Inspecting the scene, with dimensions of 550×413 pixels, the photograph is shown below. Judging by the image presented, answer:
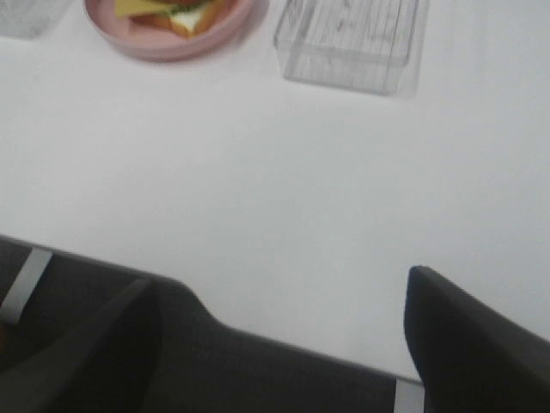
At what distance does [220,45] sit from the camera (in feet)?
1.621

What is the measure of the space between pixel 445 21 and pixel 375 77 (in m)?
0.137

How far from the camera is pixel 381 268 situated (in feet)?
1.160

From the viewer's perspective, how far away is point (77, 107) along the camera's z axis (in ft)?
1.505

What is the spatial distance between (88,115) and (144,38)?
116mm

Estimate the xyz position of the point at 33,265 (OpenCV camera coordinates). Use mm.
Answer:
(-230, 70, 412)

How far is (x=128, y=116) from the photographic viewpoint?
449 mm

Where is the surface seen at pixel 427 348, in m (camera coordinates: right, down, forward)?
(0.037, 0.039, 0.106)

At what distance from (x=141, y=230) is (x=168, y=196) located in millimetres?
39

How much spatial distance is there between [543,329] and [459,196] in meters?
0.120

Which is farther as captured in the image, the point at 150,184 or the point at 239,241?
the point at 150,184

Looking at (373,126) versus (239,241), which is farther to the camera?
(373,126)

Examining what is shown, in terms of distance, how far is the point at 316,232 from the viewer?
0.372 meters

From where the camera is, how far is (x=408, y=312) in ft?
0.387

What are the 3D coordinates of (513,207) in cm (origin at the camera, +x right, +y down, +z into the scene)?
(20.5, 1.4, 37.5)

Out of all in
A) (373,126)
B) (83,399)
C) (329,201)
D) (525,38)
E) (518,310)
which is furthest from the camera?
(525,38)

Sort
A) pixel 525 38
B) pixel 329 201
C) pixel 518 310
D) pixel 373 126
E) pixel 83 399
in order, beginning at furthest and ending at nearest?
pixel 525 38 > pixel 373 126 > pixel 329 201 > pixel 518 310 > pixel 83 399

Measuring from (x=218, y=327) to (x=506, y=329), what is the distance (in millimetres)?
282

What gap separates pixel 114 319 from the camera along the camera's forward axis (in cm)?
9.2

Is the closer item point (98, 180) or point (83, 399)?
point (83, 399)

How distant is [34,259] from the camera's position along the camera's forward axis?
1.334 feet

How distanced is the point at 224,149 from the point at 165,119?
2.95 inches

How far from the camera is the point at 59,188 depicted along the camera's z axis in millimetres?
410
